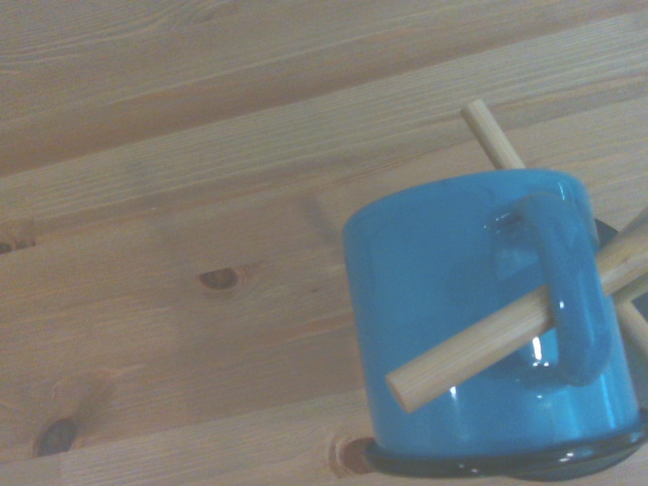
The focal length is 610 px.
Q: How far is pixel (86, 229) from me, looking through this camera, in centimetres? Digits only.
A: 41.6
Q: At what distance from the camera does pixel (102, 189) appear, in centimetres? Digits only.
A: 42.2
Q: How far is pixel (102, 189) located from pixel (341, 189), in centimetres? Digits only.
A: 16.5
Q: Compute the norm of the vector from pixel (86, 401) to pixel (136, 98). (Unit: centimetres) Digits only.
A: 20.9
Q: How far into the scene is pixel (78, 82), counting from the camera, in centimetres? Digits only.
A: 44.8
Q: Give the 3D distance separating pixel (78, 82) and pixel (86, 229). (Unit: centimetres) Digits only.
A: 11.4
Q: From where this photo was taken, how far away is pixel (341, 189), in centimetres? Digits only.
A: 39.8
